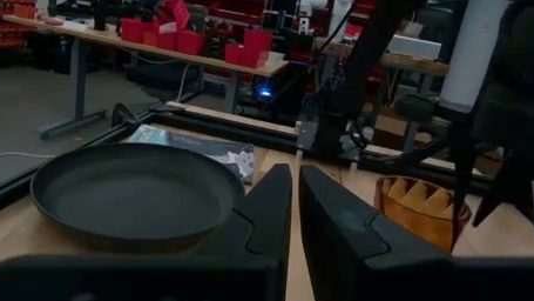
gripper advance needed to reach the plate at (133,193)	33.9 centimeters.
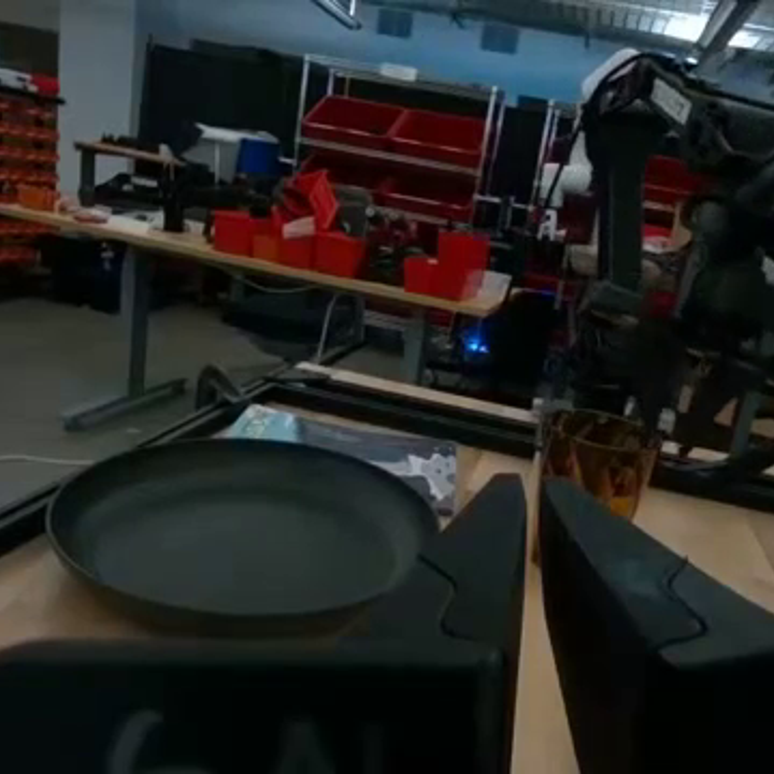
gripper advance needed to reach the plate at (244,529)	34.1 centimeters.
